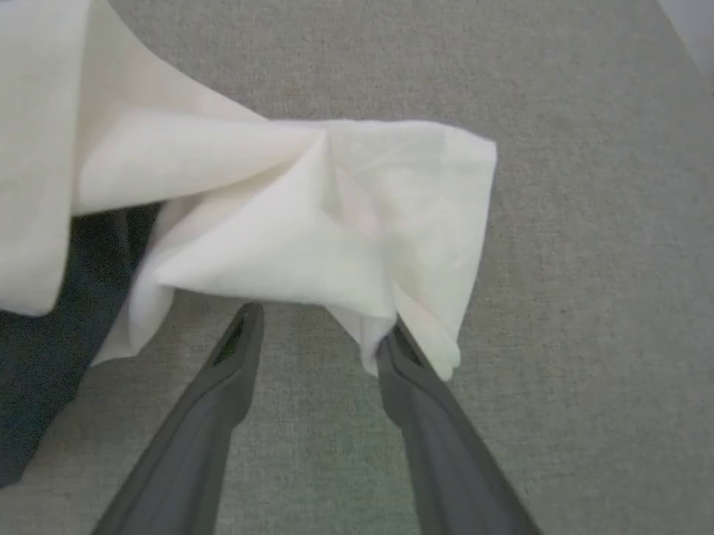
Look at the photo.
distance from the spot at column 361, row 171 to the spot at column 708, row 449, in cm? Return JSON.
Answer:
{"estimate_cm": 17.3}
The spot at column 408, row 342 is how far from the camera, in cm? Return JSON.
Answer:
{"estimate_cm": 9.2}
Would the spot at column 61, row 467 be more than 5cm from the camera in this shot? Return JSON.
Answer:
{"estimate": true}
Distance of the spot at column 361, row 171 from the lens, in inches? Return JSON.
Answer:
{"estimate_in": 5.3}
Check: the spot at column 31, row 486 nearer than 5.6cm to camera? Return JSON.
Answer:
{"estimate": false}
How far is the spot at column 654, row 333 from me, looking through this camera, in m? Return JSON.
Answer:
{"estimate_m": 0.159}
